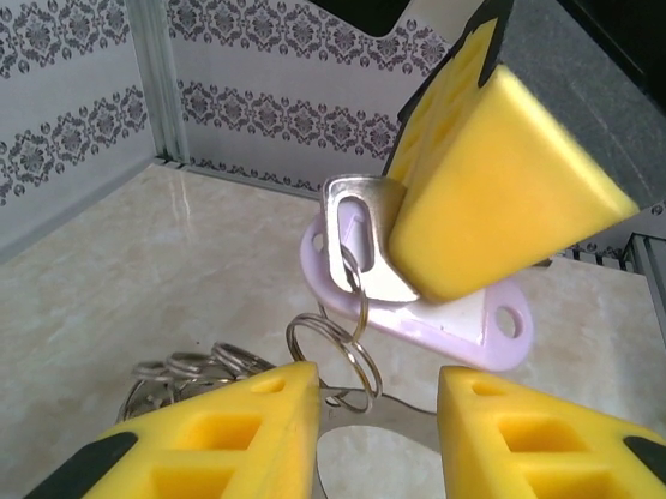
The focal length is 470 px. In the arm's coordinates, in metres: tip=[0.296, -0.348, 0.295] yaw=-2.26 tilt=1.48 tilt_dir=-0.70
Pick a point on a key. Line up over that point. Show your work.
Key: pixel (358, 223)
Where the gripper would land: (380, 387)
Gap right in the image ~ -0.006 m
Gap up in the image ~ 0.009 m
Image right, in the arm's axes = (cos(yaw), sin(yaw)) = (cos(-2.26), sin(-2.26)) = (-0.636, -0.772)
Image up, in the arm's axes = (-sin(yaw), cos(yaw)) = (0.772, -0.636)
Move = gap right * image right + gap up * image up = -0.006 * (-0.636, -0.772) + 0.009 * (0.772, -0.636) = (0.011, -0.001) m
Goal = tip + move = (0.296, -0.348) + (0.011, -0.001) = (0.307, -0.349) m
Length of the move = sqrt(0.011**2 + (-0.001)**2) = 0.011 m
Lined up already (within 0.02 m)? 0.011 < 0.02, so yes
